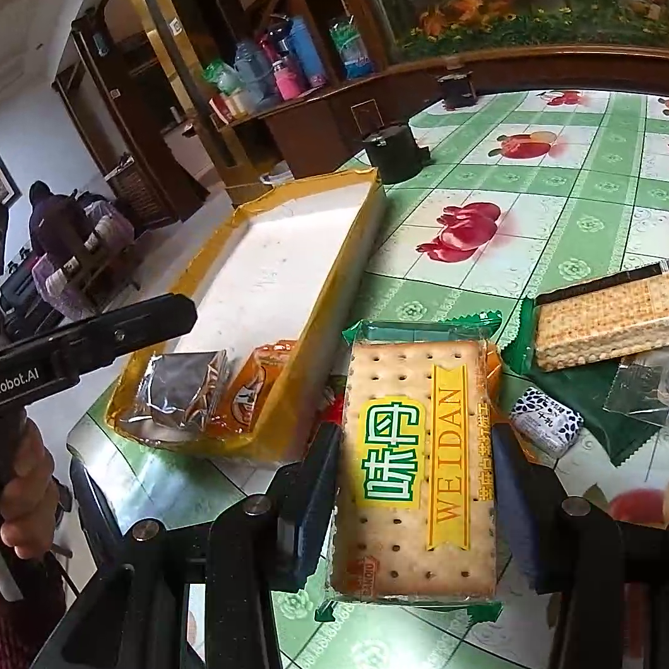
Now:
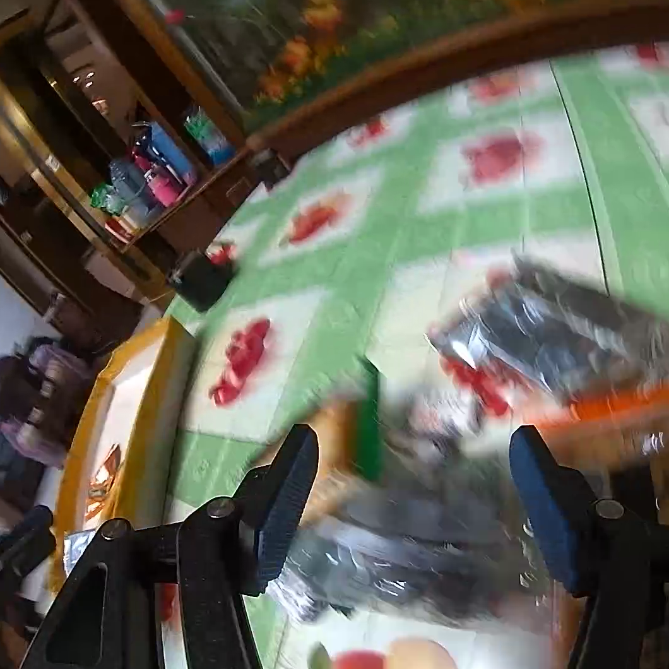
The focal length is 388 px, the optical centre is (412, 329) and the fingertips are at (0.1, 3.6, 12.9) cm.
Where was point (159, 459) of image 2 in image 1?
[351, 293]
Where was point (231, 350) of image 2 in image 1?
[446, 219]
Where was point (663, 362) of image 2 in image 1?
out of view
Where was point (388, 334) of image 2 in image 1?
[642, 248]
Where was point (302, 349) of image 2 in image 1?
[552, 236]
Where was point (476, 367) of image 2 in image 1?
out of view
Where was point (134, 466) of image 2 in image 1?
[337, 285]
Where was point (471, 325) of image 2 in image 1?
out of view
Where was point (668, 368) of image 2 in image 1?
out of view
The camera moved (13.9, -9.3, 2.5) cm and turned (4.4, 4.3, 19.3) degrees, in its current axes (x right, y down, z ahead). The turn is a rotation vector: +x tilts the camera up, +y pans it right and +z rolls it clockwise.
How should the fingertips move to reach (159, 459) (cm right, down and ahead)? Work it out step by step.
In image 1: (351, 293)
Lens distortion: too large to triangulate
Estimated depth ≈ 25.6 cm
Right of the camera ≈ -20.7 cm
Down from the camera ≈ 10.7 cm
From the fingertips = (right, down, depth) - fingertips = (-20.7, 10.7, 25.6) - (0.1, 3.6, 12.9) = (-20.8, 7.1, 12.7) cm
Between the fingers? no
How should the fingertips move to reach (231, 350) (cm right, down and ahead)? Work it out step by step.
In image 1: (446, 219)
Lens distortion: too large to triangulate
Estimated depth ≈ 32.4 cm
Right of the camera ≈ -16.4 cm
Down from the camera ≈ 1.9 cm
From the fingertips = (right, down, depth) - fingertips = (-16.4, 1.9, 32.4) - (0.1, 3.6, 12.9) = (-16.5, -1.7, 19.5) cm
Between the fingers? no
